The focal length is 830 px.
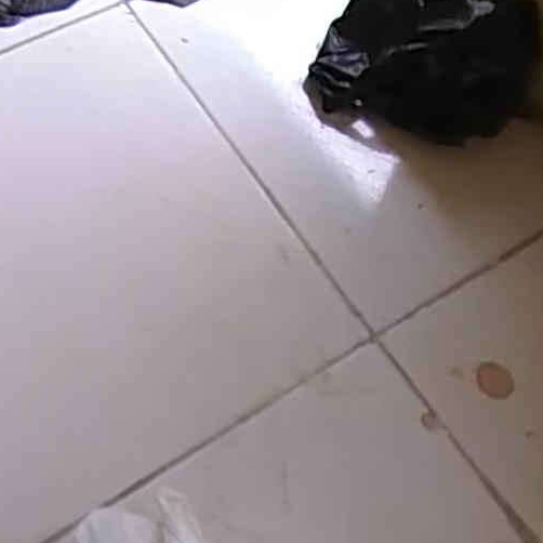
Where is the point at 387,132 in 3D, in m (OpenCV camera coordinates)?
(0.105, -0.128, 0.762)

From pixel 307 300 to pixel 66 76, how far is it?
11.69 inches

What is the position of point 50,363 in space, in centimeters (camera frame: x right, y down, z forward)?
(-17.1, 7.1, 63.6)

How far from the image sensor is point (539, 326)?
69.8 cm

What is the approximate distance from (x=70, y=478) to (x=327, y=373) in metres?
0.206

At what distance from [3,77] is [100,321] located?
25.1 centimetres

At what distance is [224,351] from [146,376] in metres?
0.063

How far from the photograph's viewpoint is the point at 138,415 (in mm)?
628

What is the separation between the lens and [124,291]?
0.670 m

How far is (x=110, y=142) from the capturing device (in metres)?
0.720

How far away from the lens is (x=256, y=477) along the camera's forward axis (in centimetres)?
62.1

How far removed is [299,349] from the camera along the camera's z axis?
65.8 centimetres

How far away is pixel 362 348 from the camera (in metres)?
0.667

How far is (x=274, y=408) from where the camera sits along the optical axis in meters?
0.639

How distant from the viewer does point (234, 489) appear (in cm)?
61.5

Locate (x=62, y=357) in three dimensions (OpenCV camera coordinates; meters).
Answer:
(-0.163, 0.066, 0.640)

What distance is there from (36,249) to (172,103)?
184 millimetres
